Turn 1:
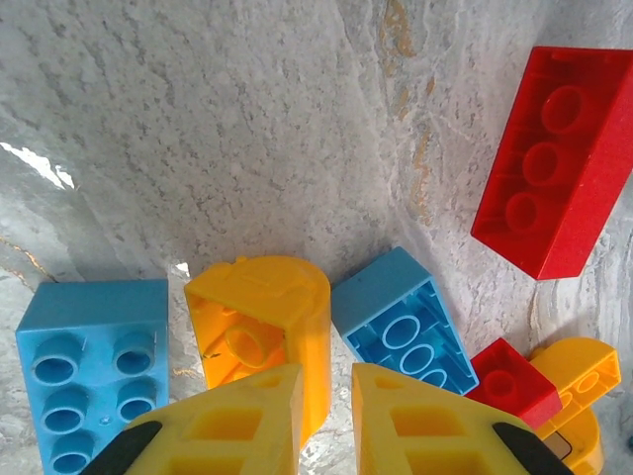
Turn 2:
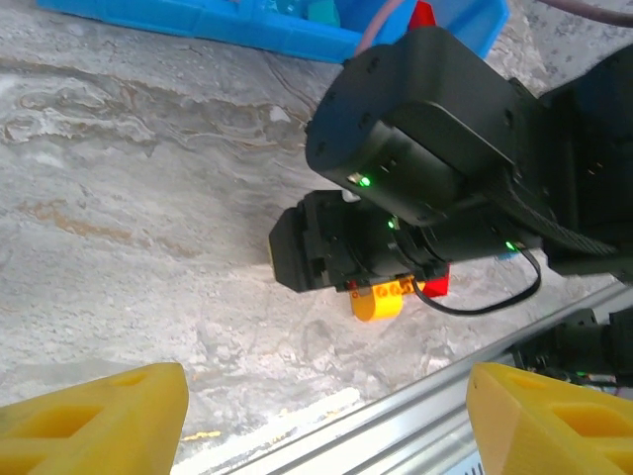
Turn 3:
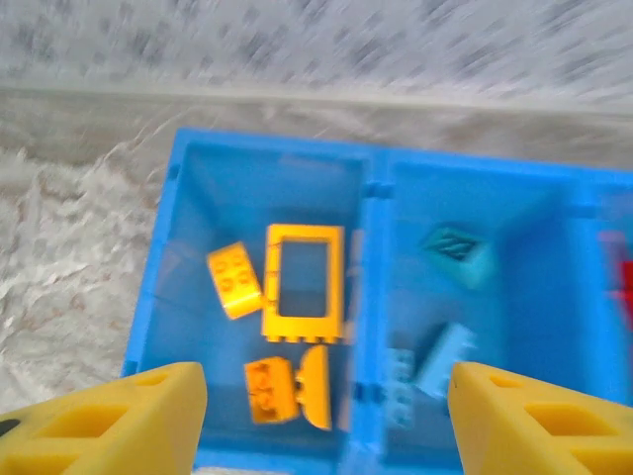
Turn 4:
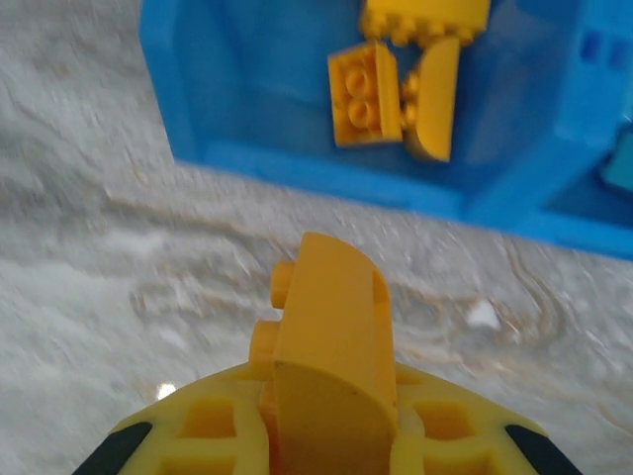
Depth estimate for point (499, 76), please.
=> 7.0 in
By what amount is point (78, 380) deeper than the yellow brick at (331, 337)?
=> 7.1 in
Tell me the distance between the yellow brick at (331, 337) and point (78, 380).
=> 9.8 in
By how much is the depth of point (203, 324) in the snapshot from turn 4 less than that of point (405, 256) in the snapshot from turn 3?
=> 5.2 in
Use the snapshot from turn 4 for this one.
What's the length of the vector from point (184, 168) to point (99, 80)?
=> 2.8 in
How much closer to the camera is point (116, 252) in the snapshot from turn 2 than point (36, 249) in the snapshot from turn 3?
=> 3.3 in
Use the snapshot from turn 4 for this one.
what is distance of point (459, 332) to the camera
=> 10.0 in
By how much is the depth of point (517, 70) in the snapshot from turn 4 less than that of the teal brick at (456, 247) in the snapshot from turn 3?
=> 7.6 in
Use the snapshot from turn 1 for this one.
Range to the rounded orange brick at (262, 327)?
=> 3.7 in
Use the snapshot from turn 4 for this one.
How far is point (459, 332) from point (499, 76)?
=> 6.2 in
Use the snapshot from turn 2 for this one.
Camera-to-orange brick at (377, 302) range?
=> 13.6 in
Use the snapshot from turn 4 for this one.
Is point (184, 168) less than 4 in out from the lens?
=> no
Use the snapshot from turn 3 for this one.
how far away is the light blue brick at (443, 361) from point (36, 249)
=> 15.3 in
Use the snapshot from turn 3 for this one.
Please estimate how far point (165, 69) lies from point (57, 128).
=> 5.1 in
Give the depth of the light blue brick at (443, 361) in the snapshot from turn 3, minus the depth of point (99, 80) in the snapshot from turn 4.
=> 3.6 in
